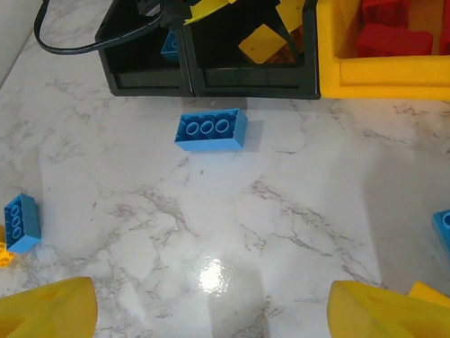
Q1. If the items were listed from top to bottom as they appear in the image, would the small blue brick seen at <169, 50> come before the blue lego seen at <22, 212>?
(1) no
(2) yes
A1. (2)

Q2. After a horizontal mirror of the image, is the blue lego seen at <22, 212> found to the right or left of the small blue brick seen at <169, 50>?
(1) right
(2) left
A2. (1)

Q3. Suppose someone pokes the blue lego seen at <22, 212> so it slides left in the picture; does it go toward the centre or away from the centre of the frame?
(1) toward the centre
(2) away from the centre
A3. (2)

Q4. If the image were displayed upside down on a monitor, which of the long blue plastic brick seen at <219, 130> or the small blue brick seen at <169, 50> would a viewer see further up the screen?
(1) the small blue brick
(2) the long blue plastic brick
A4. (2)

